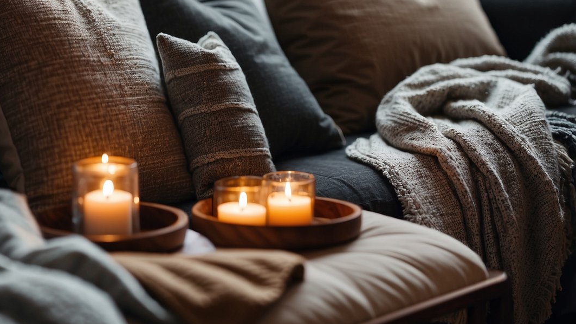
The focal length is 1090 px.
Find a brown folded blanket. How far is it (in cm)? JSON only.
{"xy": [215, 286], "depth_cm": 149.7}
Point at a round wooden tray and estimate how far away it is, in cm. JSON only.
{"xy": [283, 237], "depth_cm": 170.5}
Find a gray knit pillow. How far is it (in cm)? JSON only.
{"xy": [213, 110], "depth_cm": 200.3}
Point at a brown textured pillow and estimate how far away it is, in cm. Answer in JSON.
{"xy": [68, 79], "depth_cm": 191.4}
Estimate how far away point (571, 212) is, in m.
2.337
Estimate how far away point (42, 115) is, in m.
1.883
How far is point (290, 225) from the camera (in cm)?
171.6
